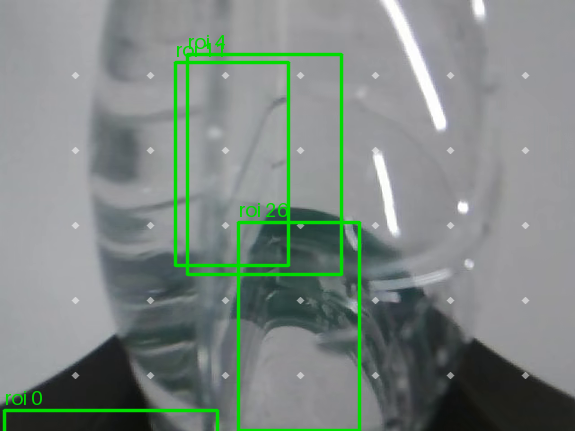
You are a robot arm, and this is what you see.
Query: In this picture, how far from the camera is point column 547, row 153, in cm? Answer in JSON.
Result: {"result_cm": 21.6}
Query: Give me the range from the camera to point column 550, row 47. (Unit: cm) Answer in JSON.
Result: {"result_cm": 21.3}
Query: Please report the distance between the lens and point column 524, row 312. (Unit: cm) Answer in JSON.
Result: {"result_cm": 21.7}
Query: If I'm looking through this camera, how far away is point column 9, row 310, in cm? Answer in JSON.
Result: {"result_cm": 18.8}
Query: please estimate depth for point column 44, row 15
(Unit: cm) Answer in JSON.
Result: {"result_cm": 20.1}
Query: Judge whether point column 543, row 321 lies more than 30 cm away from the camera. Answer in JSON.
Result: {"result": false}
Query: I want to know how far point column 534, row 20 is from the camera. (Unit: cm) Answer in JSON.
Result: {"result_cm": 21.5}
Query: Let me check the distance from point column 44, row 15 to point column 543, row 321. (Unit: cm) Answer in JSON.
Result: {"result_cm": 27.1}
